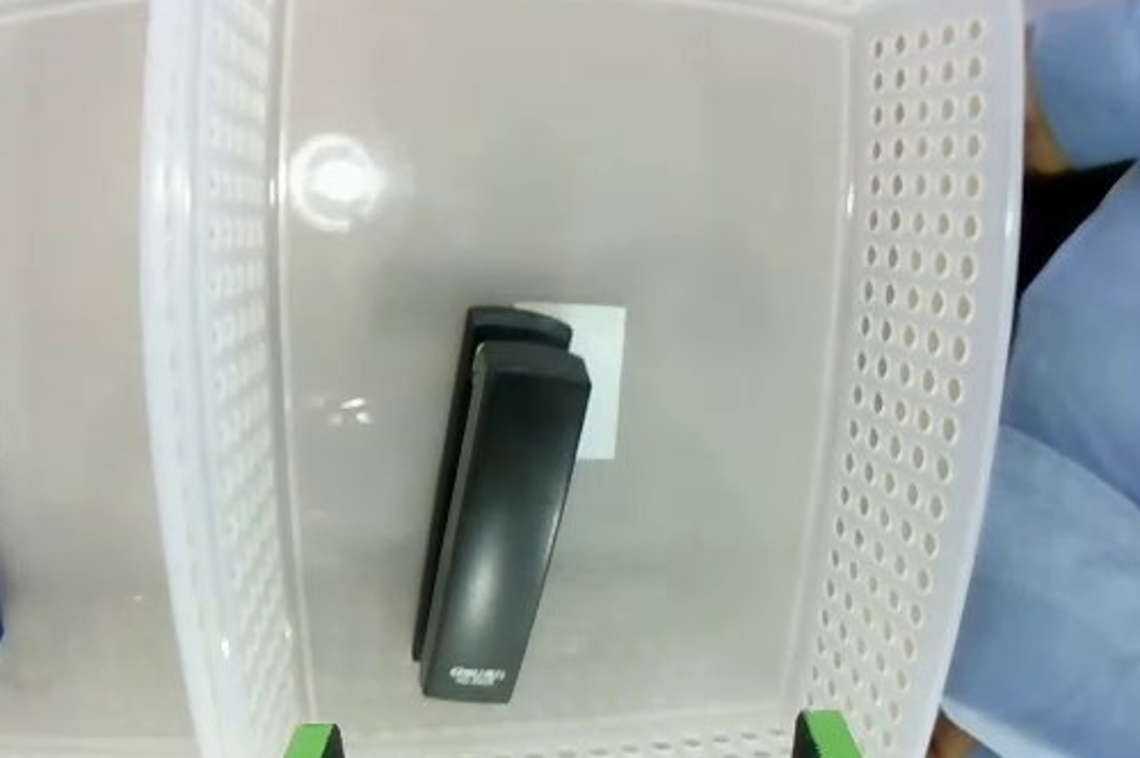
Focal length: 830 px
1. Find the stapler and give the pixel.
(501, 512)
